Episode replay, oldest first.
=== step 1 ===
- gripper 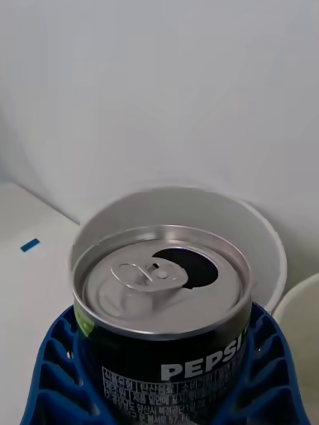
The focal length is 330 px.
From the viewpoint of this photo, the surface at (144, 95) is 373 millimetres away.
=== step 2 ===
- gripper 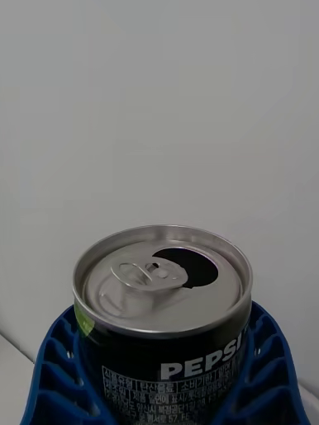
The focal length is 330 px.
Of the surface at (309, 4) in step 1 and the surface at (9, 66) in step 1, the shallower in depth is the surface at (309, 4) in step 1.
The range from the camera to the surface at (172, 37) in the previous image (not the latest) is 313 millimetres.
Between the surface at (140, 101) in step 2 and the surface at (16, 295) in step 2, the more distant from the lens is the surface at (16, 295) in step 2.
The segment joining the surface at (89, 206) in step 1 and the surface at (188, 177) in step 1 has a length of 254 millimetres.
